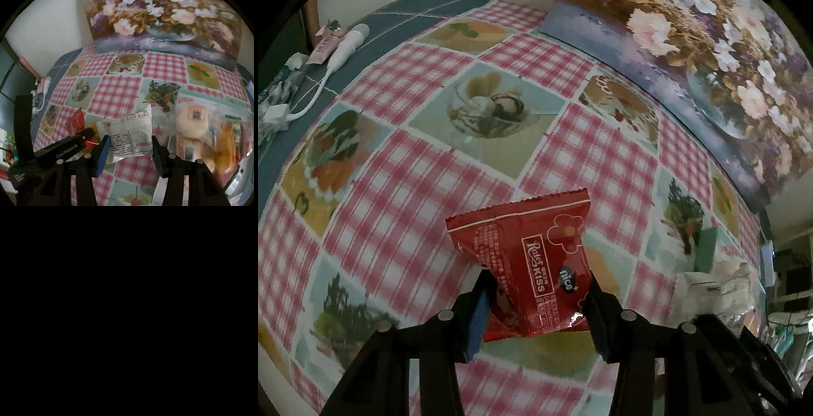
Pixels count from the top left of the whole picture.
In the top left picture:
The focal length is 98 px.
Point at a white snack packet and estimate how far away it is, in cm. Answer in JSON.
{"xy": [130, 134], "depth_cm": 11.3}
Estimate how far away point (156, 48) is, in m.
0.281
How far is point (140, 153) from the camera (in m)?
0.110
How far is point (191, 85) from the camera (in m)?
0.208
